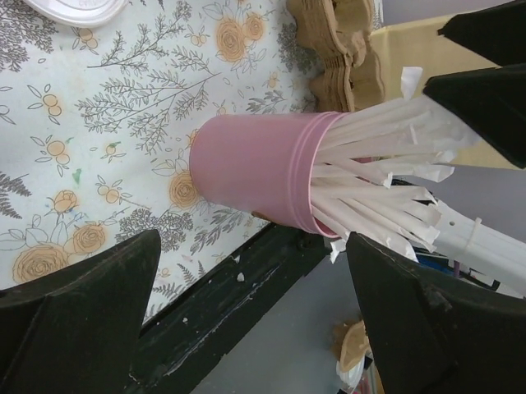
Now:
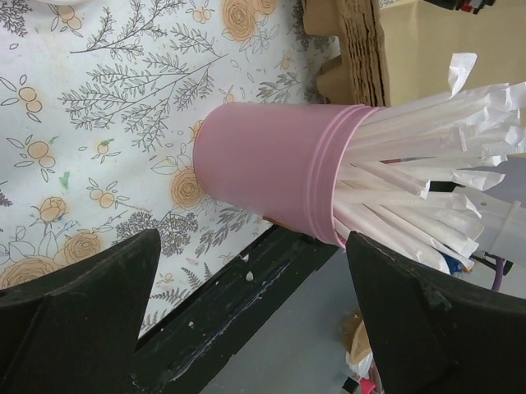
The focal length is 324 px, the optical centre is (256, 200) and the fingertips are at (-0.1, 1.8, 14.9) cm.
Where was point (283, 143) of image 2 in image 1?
[266, 145]
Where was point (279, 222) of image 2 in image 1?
[265, 215]
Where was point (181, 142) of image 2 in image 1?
[179, 147]
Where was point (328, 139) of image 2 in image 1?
[303, 142]
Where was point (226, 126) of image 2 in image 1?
[218, 133]
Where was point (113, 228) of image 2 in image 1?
[117, 222]
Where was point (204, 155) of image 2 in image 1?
[199, 160]
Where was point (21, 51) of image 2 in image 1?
[48, 64]
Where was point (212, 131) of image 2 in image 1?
[206, 139]
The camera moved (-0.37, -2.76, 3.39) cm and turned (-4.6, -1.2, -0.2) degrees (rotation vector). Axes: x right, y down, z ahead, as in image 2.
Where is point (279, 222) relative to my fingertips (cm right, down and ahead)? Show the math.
Match in image 1: (265, 215)
Lens distortion: small
Corrected for the turn = (265, 215) rotated by (4.6, 1.2, 0.2) degrees = (272, 189)
Parallax in y = 189 - 222 = -33 px
Pixels from centre = 189 - 200 = -11 px
Depth = (focal length * move down - pixels from centre * move ahead) / parallax = (324 * (-2.76) - (-11) * 3.39) / (-33) = (-894.24 - (-37.29)) / (-33) = -856.95 / (-33) = 26.0 cm
Right of the camera = (x - centre x) * depth / focal length = (279 - 256) * 26.0 / 324 = 1.8 cm
Down from the camera = (y - centre y) * depth / focal length = (222 - 200) * 26.0 / 324 = 1.8 cm
Offset = (right, down, depth) - fingertips = (1.8, 1.8, 26.0) - (-0.1, 1.8, 14.9) = (1.9, 0.0, 11.1) cm
Is that point where the fingertips would close? no
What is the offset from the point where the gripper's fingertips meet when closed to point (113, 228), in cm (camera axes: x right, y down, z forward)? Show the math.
Match in image 1: (117, 222)
Lens distortion: small
Corrected for the turn = (117, 222) rotated by (4.6, 1.2, 0.2) degrees = (125, 195)
Parallax in y = 195 - 228 = -33 px
Pixels from centre = 195 - 200 = -5 px
Depth = (focal length * move down - pixels from centre * move ahead) / parallax = (324 * (-2.76) - (-5) * 3.39) / (-33) = (-894.24 - (-16.95)) / (-33) = -877.29 / (-33) = 26.6 cm
Right of the camera = (x - centre x) * depth / focal length = (113 - 256) * 26.6 / 324 = -11.7 cm
Down from the camera = (y - centre y) * depth / focal length = (228 - 200) * 26.6 / 324 = 2.3 cm
Offset = (right, down, depth) - fingertips = (-11.7, 2.3, 26.6) - (-0.1, 1.8, 14.9) = (-11.6, 0.5, 11.7) cm
Is that point where the fingertips would close? no
